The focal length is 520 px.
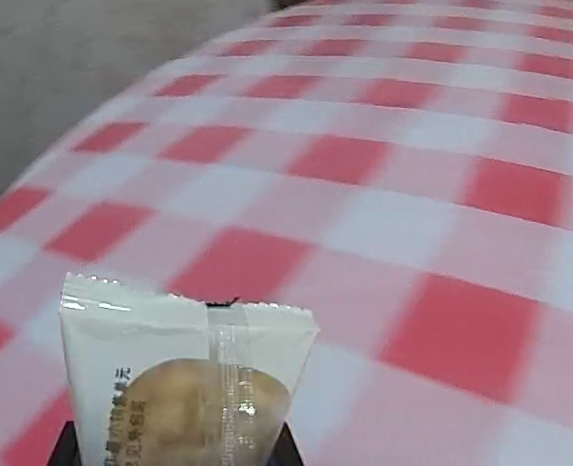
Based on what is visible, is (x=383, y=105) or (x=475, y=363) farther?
(x=383, y=105)

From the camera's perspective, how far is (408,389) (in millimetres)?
176

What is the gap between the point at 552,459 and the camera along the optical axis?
14.2 cm

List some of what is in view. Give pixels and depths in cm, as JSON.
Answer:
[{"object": "white biscuit packet", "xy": [183, 429], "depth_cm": 9.4}]

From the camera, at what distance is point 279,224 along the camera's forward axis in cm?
27.3

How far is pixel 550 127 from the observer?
318 mm

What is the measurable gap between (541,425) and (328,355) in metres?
0.084

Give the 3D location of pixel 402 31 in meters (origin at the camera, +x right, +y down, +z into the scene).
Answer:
(0.132, -0.218, 0.532)

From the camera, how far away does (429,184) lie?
0.919 feet

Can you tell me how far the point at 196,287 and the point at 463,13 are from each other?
1.697 ft

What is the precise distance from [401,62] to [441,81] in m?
0.061

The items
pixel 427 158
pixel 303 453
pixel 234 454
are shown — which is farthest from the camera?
pixel 427 158

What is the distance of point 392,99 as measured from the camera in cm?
38.5

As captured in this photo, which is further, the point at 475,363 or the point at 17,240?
the point at 17,240

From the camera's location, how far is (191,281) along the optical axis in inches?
9.64

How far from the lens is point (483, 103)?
35.8 centimetres

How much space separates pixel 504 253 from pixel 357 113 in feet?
0.589

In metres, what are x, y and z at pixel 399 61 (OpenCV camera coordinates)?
(0.106, -0.155, 0.451)
